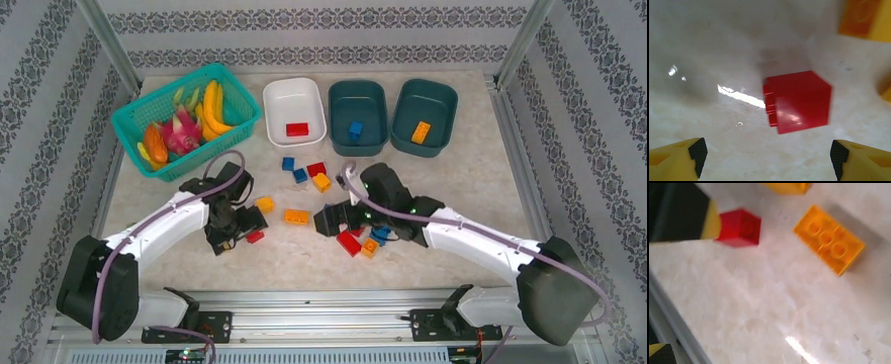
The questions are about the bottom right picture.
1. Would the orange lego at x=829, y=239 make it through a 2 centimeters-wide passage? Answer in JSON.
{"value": false}
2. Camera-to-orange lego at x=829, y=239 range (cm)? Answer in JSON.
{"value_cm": 21.4}
